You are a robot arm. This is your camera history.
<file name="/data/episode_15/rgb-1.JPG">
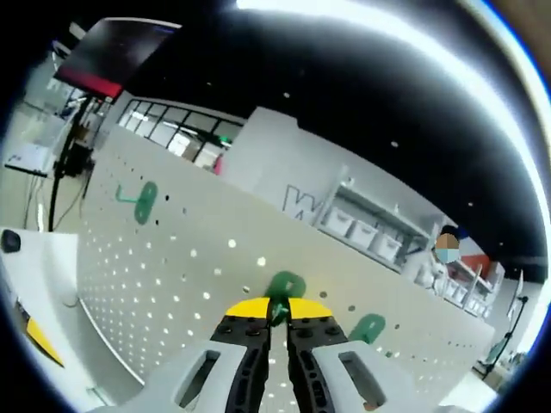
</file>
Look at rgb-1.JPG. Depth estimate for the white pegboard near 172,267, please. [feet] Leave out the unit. 0.5
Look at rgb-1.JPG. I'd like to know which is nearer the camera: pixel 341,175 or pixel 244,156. pixel 341,175
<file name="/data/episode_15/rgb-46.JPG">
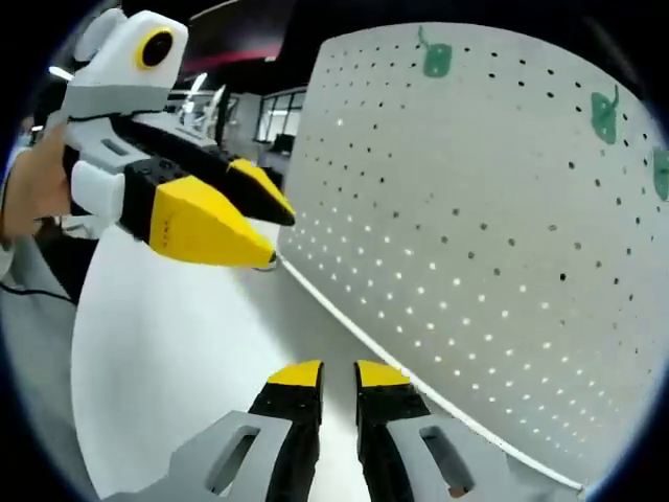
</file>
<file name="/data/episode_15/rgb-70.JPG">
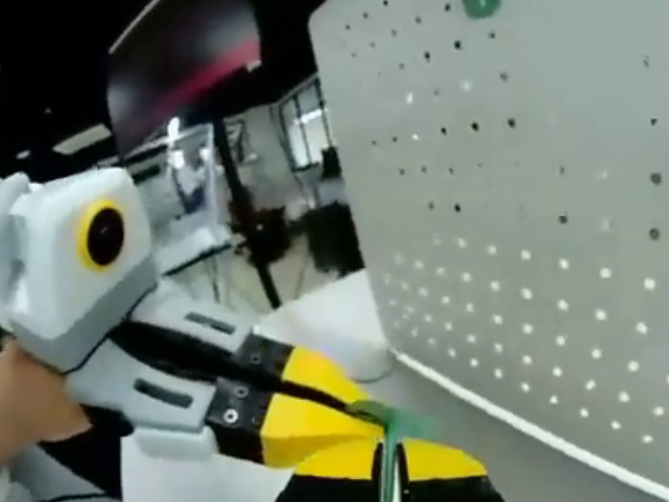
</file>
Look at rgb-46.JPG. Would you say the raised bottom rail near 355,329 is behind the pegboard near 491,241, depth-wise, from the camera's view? Yep
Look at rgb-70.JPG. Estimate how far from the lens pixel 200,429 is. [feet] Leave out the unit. 0.3
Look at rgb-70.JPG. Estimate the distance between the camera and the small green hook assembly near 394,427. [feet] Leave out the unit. 0.4
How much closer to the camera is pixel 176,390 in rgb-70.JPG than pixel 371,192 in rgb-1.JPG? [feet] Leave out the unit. 7.7
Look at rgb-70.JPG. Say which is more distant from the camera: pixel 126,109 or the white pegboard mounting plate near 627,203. pixel 126,109
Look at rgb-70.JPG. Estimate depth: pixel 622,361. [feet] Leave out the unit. 0.4
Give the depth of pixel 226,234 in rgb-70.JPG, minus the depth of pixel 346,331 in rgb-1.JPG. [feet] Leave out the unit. 2.2
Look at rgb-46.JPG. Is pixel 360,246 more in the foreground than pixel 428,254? Nope
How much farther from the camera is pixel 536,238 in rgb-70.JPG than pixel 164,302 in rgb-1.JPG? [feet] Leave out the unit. 0.1
